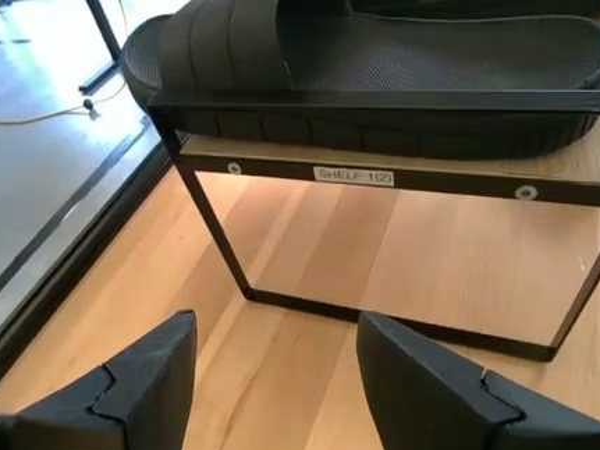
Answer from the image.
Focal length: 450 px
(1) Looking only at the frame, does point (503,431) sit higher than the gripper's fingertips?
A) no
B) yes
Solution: A)
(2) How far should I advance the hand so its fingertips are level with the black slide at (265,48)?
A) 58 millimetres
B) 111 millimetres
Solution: B)
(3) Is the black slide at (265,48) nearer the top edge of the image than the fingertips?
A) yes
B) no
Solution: A)
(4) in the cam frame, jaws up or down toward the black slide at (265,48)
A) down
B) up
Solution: B)
